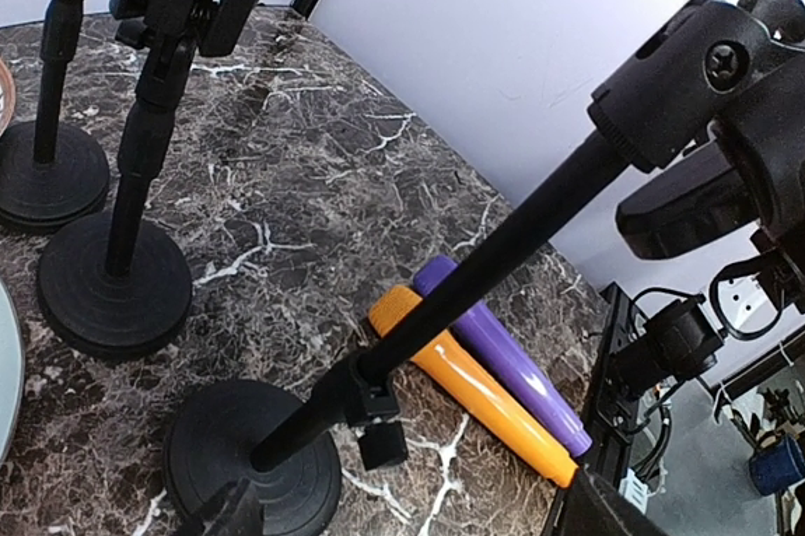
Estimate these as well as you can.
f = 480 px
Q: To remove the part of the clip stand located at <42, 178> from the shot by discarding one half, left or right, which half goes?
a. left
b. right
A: a
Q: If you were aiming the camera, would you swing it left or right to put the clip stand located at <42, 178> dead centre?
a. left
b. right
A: a
